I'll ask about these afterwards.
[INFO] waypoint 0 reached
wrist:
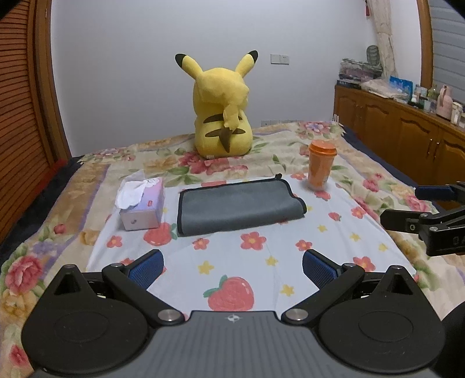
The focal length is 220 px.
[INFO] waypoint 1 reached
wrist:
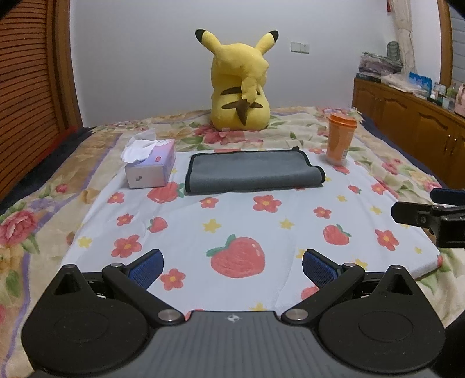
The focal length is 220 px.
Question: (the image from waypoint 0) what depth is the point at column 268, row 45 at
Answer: 144.3 centimeters

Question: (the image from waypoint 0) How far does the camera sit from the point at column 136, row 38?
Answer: 119.2 centimeters

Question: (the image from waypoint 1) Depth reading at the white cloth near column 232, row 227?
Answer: 35.2 centimeters

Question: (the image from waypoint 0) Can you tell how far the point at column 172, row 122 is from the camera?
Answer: 166.6 centimeters

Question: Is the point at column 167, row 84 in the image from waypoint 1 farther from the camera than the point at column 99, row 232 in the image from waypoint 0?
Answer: yes

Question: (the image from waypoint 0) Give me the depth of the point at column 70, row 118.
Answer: 139.2 centimeters

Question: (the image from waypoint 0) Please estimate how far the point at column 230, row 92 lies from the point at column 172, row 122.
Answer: 112.6 centimeters

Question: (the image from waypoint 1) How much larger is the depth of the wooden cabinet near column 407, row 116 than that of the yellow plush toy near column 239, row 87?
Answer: 36.2 centimeters

